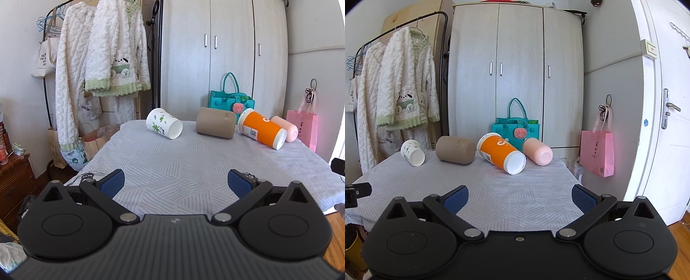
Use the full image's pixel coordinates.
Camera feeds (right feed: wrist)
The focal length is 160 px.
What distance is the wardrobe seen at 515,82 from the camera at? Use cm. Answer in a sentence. Seen from the camera, the wardrobe seen at 515,82 lies at a depth of 108.0 cm.
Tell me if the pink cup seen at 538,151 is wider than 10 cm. No
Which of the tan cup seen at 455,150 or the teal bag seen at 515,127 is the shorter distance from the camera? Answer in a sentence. In the depth comparison of the tan cup seen at 455,150 and the teal bag seen at 515,127, the closer one is the tan cup.
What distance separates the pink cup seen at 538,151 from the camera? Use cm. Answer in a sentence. The scene depth at the pink cup seen at 538,151 is 44.2 cm.
